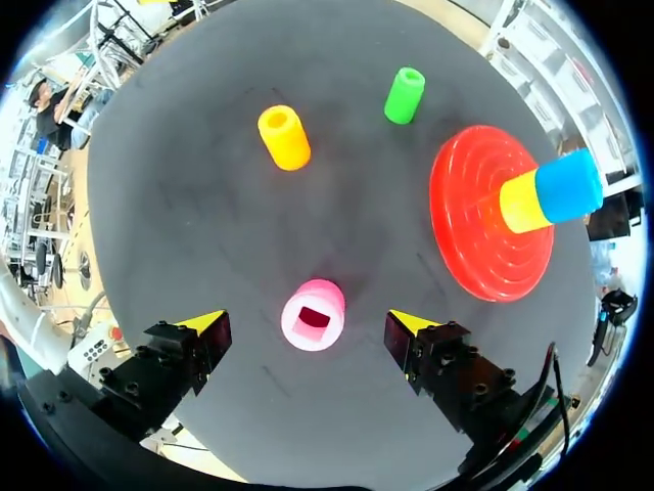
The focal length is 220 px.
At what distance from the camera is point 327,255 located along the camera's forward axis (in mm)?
164

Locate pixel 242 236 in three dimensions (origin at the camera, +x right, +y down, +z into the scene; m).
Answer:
(-0.060, -0.002, 0.172)

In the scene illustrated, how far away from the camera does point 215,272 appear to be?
0.568 feet

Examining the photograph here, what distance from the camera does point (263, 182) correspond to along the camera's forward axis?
0.569ft

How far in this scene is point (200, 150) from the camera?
184 mm

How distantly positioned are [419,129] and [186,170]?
0.751ft

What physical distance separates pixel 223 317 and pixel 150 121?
29.3cm

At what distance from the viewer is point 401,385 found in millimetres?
149

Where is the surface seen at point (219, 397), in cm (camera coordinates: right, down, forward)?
(-10.2, 16.8, 16.7)

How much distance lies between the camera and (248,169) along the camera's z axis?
176 mm

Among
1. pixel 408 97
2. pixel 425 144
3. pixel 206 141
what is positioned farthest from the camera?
pixel 206 141

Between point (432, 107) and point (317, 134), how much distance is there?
12.2cm

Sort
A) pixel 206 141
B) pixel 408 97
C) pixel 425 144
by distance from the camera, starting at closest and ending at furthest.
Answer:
pixel 408 97 < pixel 425 144 < pixel 206 141

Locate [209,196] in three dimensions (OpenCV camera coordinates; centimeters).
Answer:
(-9.6, -3.8, 17.9)

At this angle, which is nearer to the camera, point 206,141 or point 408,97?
point 408,97

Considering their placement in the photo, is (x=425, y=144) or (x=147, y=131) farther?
(x=147, y=131)

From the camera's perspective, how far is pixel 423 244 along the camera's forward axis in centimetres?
15.6

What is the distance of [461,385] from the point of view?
0.138ft

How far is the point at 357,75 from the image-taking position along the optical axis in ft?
0.565

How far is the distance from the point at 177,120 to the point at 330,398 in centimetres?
34.2

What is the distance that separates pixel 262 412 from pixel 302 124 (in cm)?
28.1

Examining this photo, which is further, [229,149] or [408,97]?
[229,149]

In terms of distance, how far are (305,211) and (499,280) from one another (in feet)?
0.567
